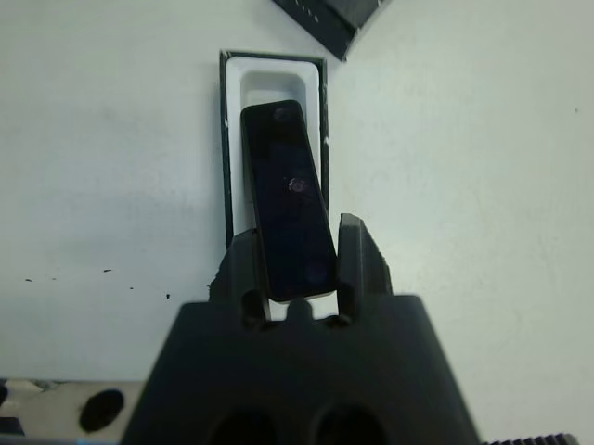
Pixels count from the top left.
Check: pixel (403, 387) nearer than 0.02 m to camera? No.
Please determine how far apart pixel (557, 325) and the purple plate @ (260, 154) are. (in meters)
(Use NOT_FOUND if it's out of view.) NOT_FOUND
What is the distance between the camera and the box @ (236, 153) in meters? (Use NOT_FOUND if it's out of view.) About 0.125 m.
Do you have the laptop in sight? No.
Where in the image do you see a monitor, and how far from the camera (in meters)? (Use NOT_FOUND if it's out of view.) NOT_FOUND
